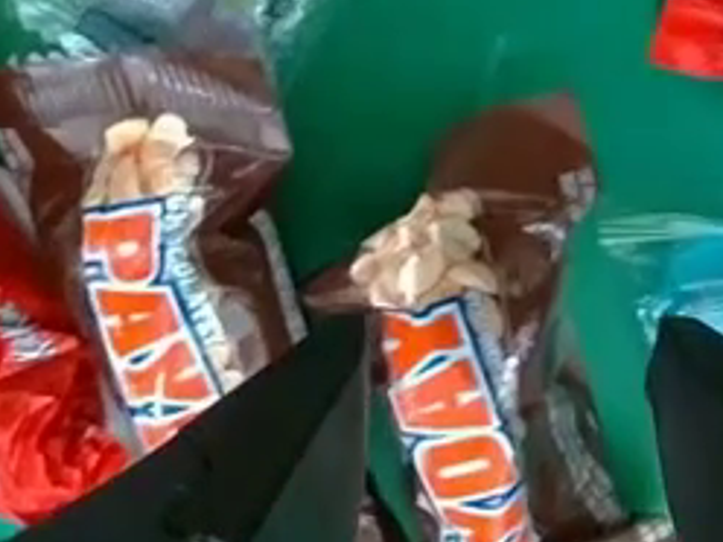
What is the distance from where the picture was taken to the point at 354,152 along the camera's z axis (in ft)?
0.451

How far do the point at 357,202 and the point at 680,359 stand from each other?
0.061 m

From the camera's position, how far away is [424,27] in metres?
0.130

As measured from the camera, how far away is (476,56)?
5.17 inches

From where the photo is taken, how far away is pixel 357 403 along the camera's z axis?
9.3 cm

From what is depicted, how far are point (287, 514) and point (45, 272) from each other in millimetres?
77

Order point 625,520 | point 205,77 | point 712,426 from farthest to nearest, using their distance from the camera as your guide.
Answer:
point 625,520, point 205,77, point 712,426

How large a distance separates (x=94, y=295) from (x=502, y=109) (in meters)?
0.060

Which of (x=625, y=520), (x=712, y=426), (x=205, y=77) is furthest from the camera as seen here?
(x=625, y=520)

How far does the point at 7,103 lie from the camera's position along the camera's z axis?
0.415 feet

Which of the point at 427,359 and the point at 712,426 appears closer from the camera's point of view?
the point at 712,426

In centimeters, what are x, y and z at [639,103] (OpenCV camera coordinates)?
(4.0, -2.4, 13.4)

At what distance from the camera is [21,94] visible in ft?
0.412

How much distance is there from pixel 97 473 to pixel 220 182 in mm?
49

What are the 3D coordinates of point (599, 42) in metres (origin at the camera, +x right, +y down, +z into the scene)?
(0.034, -0.032, 0.130)

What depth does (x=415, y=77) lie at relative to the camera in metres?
0.133

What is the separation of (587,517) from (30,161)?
98 mm

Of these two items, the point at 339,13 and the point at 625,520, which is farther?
the point at 625,520

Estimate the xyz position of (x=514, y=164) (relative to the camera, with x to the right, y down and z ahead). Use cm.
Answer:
(2.0, -1.4, 12.3)

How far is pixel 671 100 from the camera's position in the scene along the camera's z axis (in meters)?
0.134

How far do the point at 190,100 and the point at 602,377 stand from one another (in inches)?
3.06

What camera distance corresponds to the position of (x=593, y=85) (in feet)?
0.437

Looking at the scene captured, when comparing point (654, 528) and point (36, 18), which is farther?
point (654, 528)
